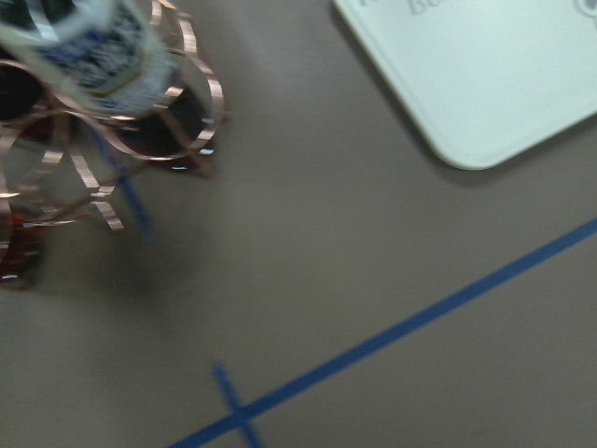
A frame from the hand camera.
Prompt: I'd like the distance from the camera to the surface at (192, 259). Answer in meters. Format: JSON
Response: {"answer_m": 0.329}

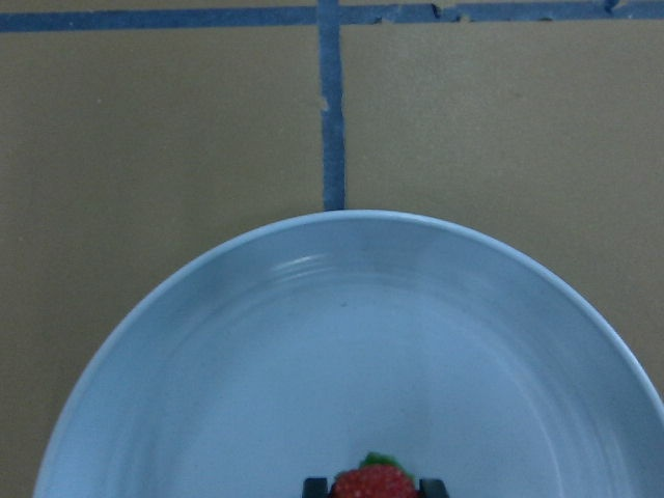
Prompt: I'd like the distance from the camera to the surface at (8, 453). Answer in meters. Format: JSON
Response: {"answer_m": 0.170}

